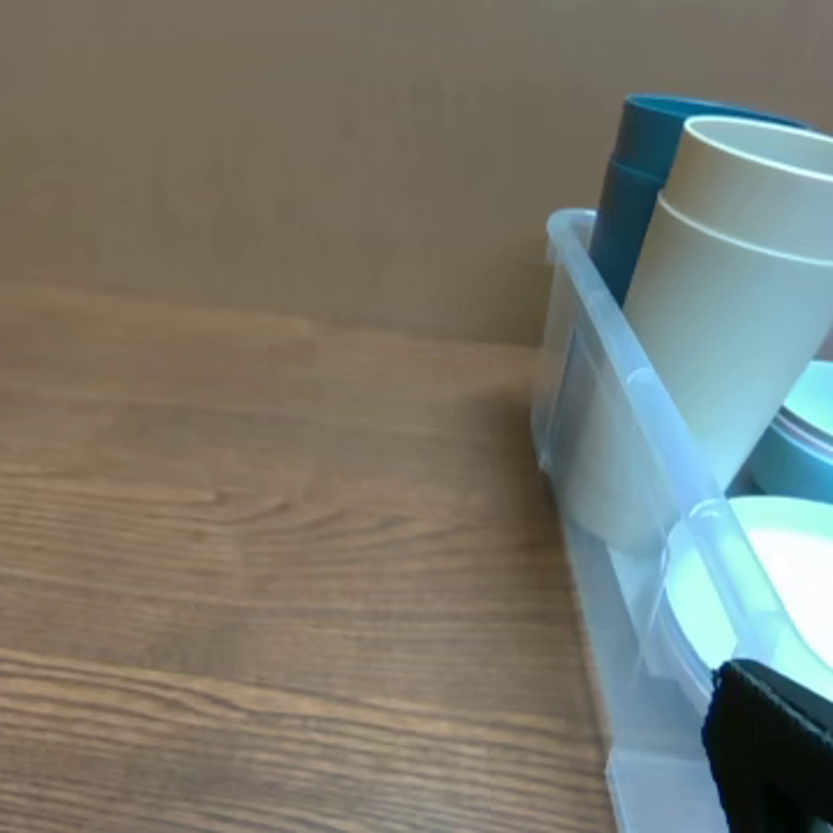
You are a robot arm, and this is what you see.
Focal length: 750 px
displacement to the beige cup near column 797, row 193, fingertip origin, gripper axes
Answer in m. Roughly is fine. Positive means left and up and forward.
(-0.16, 0.03, 0.21)
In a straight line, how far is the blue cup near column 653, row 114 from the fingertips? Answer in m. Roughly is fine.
0.36
